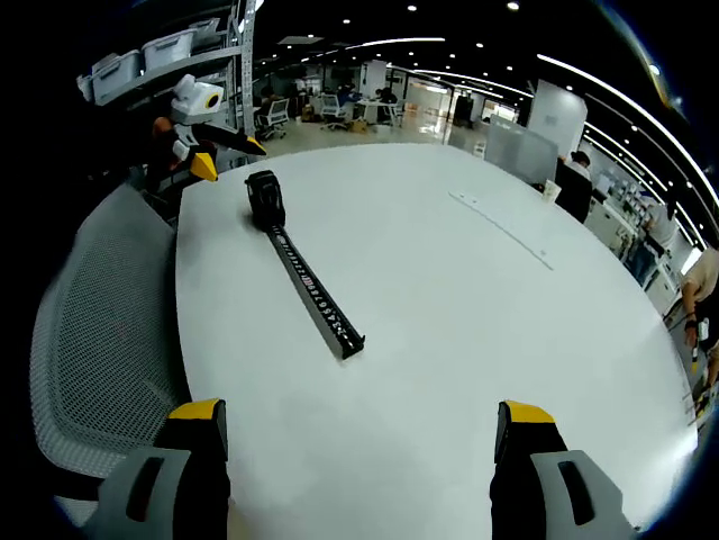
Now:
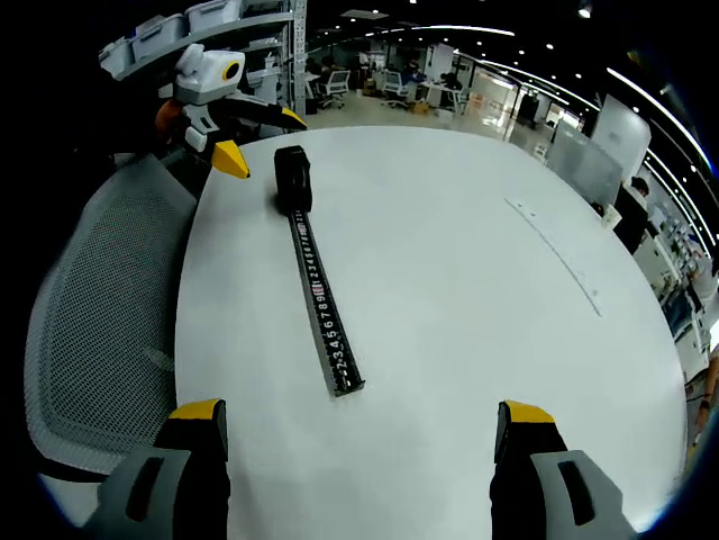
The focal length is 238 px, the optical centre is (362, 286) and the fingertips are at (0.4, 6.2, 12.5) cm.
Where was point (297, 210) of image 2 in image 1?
[273, 226]
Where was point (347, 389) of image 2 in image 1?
[352, 354]
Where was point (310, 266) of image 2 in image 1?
[297, 265]
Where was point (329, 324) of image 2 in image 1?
[325, 308]
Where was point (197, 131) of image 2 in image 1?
[182, 143]
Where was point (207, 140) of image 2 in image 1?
[189, 151]
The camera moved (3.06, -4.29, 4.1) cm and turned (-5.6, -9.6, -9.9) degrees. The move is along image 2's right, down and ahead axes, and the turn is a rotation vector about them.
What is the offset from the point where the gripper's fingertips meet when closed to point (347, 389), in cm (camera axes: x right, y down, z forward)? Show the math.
Same point in image 1: (352, 354)
Lens distortion: too large to triangulate
Depth by eye ~ 17.6 cm
Right of the camera ~ -1.2 cm
Down from the camera ~ 8.2 cm
From the fingertips = (right, down, depth) - fingertips = (-1.2, 8.2, 17.6) - (0.4, 6.2, 12.5) = (-1.6, 2.0, 5.1) cm
Between the fingers? no
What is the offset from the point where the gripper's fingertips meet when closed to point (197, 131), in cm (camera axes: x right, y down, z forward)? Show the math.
Same point in image 1: (182, 143)
Lens distortion: too large to triangulate
Depth by eye ~ 14.7 cm
Right of the camera ~ -15.6 cm
Down from the camera ~ -14.7 cm
From the fingertips = (right, down, depth) - fingertips = (-15.6, -14.7, 14.7) - (0.4, 6.2, 12.5) = (-16.0, -20.9, 2.2) cm
Between the fingers? no
